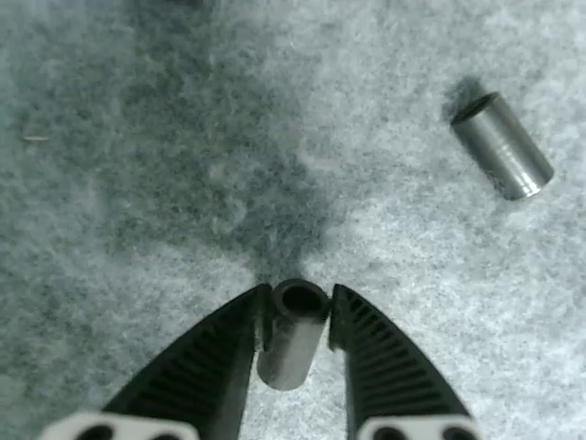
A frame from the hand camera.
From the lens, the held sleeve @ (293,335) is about 11.9 cm away.
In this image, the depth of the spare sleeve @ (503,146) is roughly 13.5 cm.
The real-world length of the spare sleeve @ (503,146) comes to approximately 3.7 cm.
